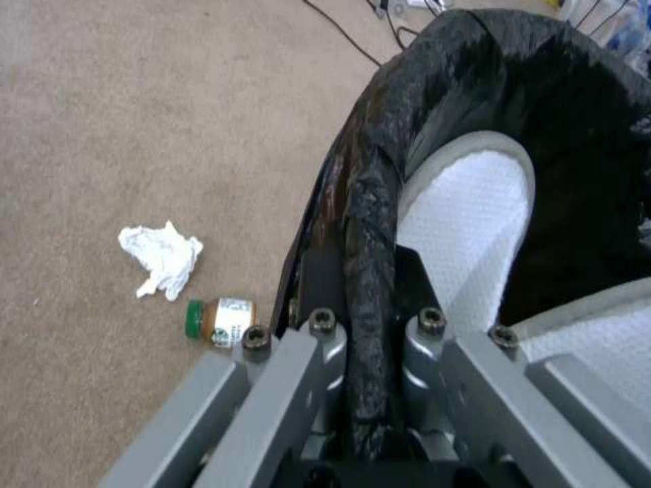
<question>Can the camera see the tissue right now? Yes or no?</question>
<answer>yes</answer>
